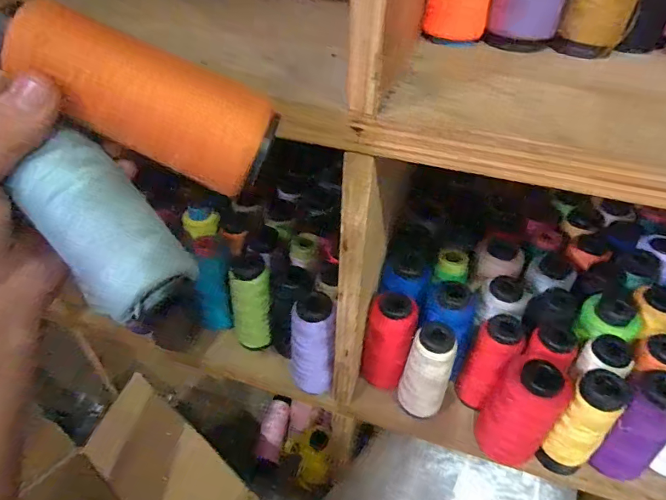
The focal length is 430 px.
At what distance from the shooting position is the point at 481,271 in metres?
0.43

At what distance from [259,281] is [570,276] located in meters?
0.32

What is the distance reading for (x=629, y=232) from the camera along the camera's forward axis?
0.49 metres

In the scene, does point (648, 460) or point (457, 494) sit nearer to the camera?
point (648, 460)

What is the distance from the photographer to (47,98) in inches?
6.76

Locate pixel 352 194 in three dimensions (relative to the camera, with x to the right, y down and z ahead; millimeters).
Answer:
(12, -34, 268)

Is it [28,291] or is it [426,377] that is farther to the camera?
[426,377]

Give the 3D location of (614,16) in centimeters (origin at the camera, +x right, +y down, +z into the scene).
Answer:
(19.4, -16.1, 29.7)

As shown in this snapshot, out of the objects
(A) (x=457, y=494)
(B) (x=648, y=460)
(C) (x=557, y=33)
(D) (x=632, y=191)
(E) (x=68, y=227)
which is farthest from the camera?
(A) (x=457, y=494)

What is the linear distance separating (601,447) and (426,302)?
0.622 feet

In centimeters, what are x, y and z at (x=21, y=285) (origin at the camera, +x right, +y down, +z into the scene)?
(-15.6, 1.8, 21.5)

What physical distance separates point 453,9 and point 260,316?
330 millimetres

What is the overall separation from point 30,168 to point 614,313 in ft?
1.50

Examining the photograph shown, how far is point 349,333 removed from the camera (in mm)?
365

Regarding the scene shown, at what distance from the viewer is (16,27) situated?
16.2cm

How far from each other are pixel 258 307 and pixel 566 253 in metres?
0.33

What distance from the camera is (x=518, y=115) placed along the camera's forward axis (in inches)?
9.24

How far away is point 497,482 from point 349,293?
31.4 centimetres

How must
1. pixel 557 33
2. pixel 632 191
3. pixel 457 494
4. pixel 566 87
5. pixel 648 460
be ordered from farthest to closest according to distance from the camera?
pixel 457 494
pixel 648 460
pixel 557 33
pixel 566 87
pixel 632 191

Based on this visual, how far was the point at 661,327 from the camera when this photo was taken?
391mm

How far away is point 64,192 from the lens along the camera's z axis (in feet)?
0.60

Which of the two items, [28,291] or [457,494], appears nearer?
[28,291]

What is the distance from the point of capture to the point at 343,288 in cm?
32.7
